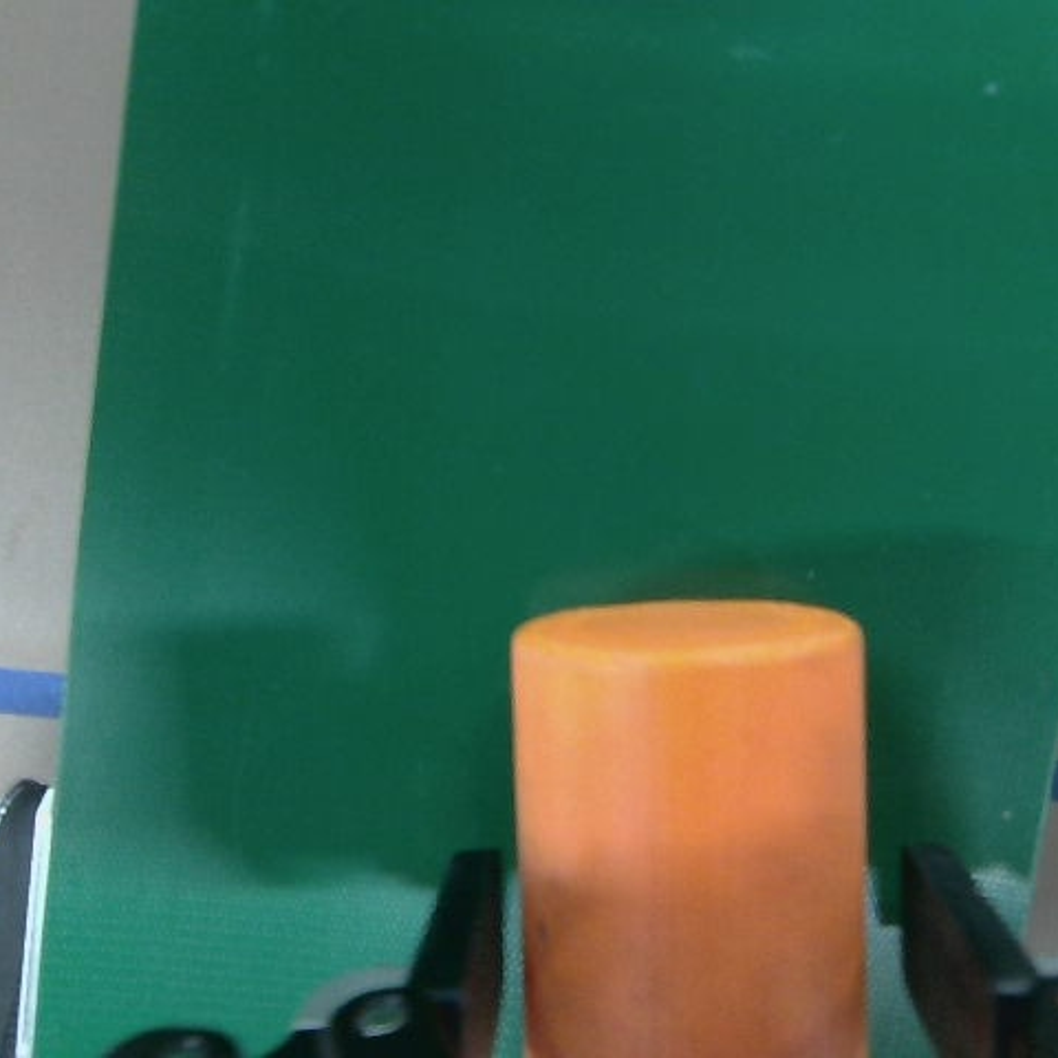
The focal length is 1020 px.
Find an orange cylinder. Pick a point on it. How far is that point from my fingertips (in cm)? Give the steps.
Where the fingertips would meet: at (698, 899), depth ~ 16.0 cm
Orange cylinder: at (688, 732), depth ~ 11.9 cm
Ahead = object depth - fingertip depth = 11.9 - 16.0 = -4.1 cm
Right of the fingertips ~ -0.4 cm
Down from the fingertips ~ -3.4 cm
Distance = sqrt(ahead**2 + right**2 + down**2) = sqrt((-4.1)**2 + (-0.4)**2 + (-3.4)**2) = 5.3 cm
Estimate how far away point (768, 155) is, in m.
0.149
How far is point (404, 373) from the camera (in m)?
0.151
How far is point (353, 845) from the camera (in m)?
0.156
